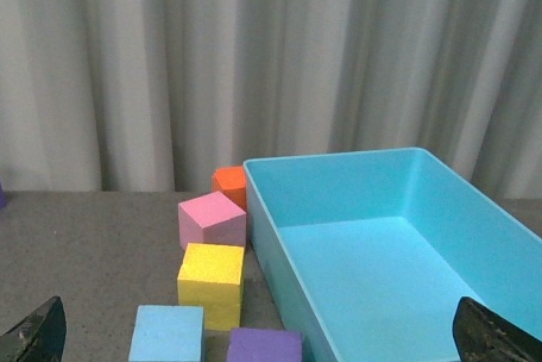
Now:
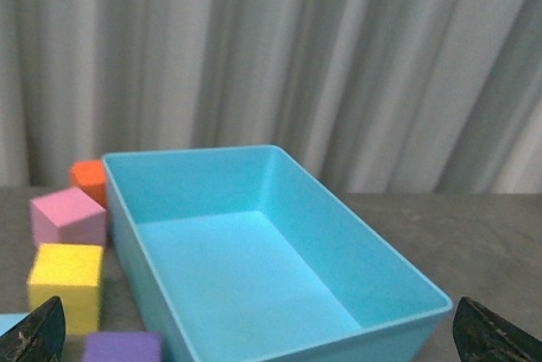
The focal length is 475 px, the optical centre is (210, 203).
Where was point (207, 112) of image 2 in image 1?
[346, 116]
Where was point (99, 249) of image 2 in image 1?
[240, 250]
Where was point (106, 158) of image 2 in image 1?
[247, 164]
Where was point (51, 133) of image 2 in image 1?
[195, 142]
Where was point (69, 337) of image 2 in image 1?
[213, 332]
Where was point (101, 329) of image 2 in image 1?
[242, 325]
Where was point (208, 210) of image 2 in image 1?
[348, 215]
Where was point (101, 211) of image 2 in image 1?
[242, 214]
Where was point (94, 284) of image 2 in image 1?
[236, 282]
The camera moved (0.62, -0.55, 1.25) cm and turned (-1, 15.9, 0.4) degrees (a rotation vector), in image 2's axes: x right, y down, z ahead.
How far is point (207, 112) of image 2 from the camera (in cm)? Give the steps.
In image 1: (346, 116)
Lens distortion: small
Corrected for the turn = (346, 116) rotated by (1, -15.9, -0.4) degrees = (210, 110)
Parallax in x = 210 - 207 = 3 px, too small to triangulate
Depth by eye ≈ 69.3 cm
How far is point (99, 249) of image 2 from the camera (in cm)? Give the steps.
In image 1: (240, 250)
Lens distortion: small
Corrected for the turn = (240, 250) rotated by (1, -15.9, -0.4) degrees = (107, 243)
Parallax in x = 107 - 99 = 8 px, too small to triangulate
Depth by eye ≈ 44.2 cm
